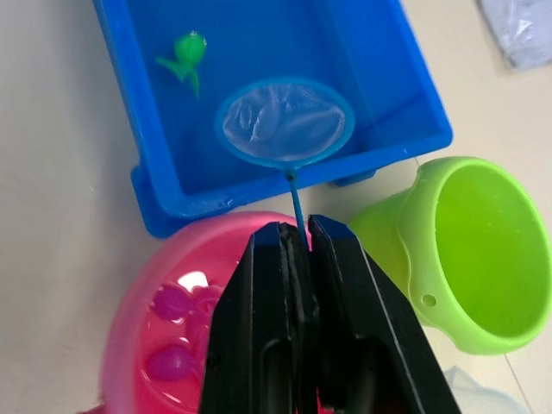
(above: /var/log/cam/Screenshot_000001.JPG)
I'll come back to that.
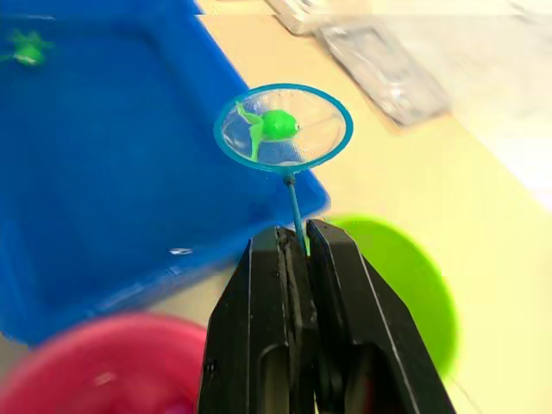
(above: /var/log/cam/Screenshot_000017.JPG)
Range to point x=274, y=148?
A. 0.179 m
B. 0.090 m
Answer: A
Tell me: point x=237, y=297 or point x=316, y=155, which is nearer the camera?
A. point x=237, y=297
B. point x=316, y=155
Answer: A
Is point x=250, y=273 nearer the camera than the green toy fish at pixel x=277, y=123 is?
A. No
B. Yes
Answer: B
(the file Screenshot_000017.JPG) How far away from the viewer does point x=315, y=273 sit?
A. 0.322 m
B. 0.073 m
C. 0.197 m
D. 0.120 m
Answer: B
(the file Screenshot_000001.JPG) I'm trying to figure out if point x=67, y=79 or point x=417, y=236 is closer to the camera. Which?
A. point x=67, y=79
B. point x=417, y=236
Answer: B
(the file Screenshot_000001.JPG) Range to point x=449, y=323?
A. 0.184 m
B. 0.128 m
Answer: A
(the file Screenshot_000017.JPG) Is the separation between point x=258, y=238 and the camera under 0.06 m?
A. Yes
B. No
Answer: B
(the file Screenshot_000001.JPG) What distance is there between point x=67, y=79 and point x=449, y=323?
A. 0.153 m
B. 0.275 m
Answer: B
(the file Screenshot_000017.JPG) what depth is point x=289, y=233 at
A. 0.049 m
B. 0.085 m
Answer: B
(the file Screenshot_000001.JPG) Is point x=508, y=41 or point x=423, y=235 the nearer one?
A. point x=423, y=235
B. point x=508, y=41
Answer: A
